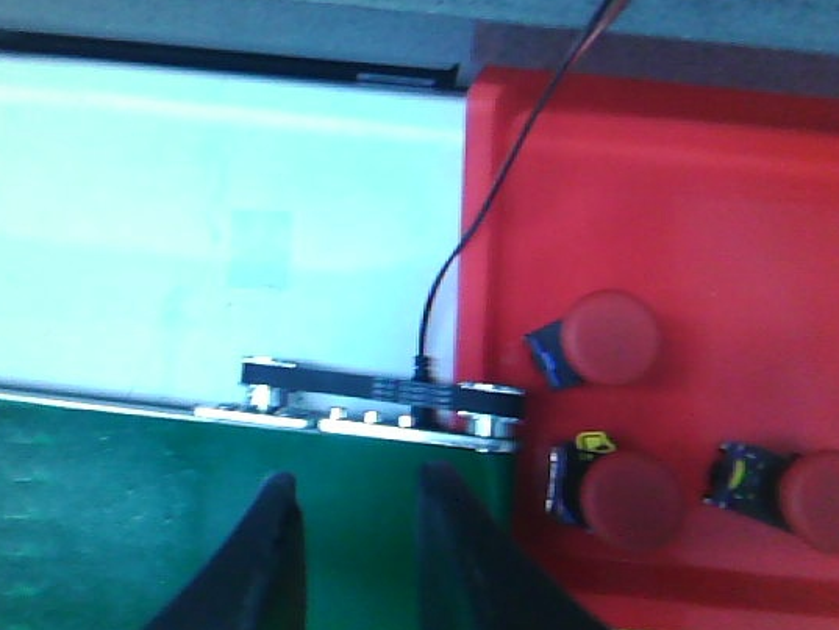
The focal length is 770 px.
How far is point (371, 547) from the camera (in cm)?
29.4
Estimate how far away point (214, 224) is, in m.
0.38
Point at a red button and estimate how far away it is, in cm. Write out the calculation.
Position in the image: (819, 480)
Edges: (817, 452), (817, 549)
Size in the image = 549 - 452 = 97 px
Real size ≈ 3.5 cm
Depth = focal length × real size / size in the image = 770 × 3.5 / 97 = 27.8 cm
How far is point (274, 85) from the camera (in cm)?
38.8
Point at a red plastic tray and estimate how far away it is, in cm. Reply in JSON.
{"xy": [705, 202], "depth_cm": 37.6}
